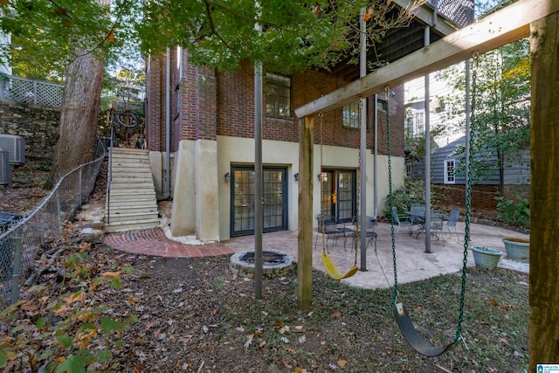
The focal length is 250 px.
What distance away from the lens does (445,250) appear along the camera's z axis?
584 centimetres

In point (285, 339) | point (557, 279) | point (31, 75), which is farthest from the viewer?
point (31, 75)

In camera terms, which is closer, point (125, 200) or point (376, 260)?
point (376, 260)

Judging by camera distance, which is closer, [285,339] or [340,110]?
[285,339]

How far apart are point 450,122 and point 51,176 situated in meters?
15.9

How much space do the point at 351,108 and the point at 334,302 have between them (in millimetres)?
7997

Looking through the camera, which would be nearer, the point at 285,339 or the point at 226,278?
the point at 285,339

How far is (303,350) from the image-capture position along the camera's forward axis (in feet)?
8.02

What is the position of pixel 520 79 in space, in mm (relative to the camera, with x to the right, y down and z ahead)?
(8121, -3626, 8570)

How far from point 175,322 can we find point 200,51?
3683 mm

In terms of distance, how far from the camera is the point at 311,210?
10.3 feet

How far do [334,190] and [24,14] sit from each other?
8.14m

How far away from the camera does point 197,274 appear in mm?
4328

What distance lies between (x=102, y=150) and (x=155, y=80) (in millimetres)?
3824

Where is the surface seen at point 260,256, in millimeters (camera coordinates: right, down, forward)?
(-266, 988, 3592)

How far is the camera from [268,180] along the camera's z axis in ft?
25.2

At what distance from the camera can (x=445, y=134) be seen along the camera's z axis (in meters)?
12.9

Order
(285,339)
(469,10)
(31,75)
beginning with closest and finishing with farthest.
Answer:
(285,339) < (469,10) < (31,75)

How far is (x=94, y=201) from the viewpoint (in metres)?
7.78

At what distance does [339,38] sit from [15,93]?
1237 centimetres

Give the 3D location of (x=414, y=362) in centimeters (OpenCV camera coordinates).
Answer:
(122, 159, 230)

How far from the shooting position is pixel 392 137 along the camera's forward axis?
10.6 metres

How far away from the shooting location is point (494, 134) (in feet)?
30.6
